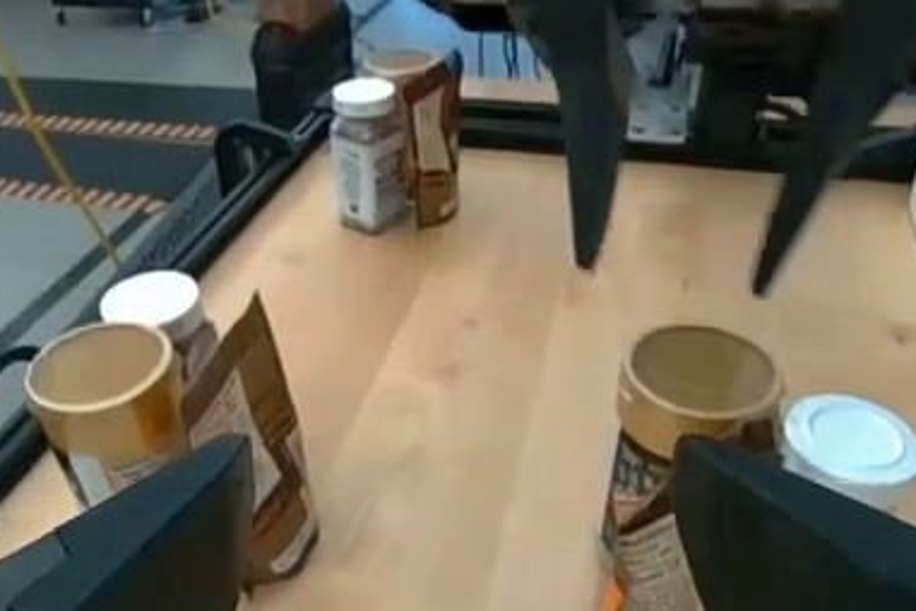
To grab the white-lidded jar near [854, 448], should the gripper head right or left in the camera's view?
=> right
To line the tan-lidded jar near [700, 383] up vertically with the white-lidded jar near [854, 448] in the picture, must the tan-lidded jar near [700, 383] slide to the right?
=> yes
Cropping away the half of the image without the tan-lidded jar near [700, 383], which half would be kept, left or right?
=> right
